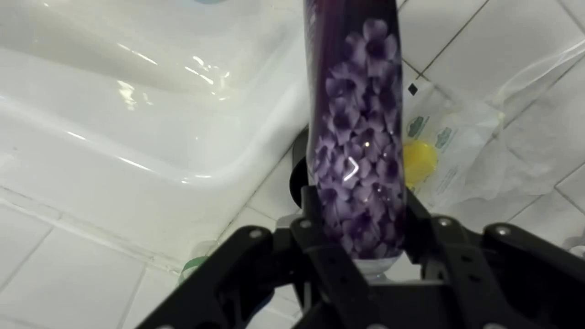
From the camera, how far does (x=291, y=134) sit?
0.332 meters

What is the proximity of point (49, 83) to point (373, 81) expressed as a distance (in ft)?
1.144

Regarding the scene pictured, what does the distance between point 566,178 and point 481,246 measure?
34.8 cm

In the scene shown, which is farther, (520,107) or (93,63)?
(93,63)

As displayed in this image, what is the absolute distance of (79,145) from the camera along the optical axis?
0.334m

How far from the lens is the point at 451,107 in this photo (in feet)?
1.063

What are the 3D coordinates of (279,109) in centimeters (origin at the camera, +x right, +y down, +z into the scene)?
(-1.6, -5.7, 33.1)

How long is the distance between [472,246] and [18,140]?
39.8 centimetres

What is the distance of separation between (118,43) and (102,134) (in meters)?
0.173

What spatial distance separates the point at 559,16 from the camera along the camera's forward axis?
28.7cm

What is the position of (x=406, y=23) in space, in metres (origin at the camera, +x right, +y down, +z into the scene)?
(0.094, -0.123, 0.286)

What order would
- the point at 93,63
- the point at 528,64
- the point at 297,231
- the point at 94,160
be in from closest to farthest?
the point at 297,231 → the point at 528,64 → the point at 94,160 → the point at 93,63

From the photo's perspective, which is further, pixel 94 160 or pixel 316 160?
pixel 94 160

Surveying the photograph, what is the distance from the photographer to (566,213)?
0.400m

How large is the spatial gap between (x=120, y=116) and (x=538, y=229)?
1.655ft

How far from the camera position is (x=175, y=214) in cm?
38.0

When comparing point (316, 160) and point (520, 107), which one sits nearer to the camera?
point (316, 160)

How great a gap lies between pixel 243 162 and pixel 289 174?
0.050 metres

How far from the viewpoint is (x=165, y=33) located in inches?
17.57

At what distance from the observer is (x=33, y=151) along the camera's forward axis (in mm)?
335

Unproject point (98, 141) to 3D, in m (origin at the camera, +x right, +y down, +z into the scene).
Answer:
(-0.198, -0.025, 0.336)

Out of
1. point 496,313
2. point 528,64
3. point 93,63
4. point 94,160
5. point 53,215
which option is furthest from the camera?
point 93,63

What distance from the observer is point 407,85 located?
0.314 metres
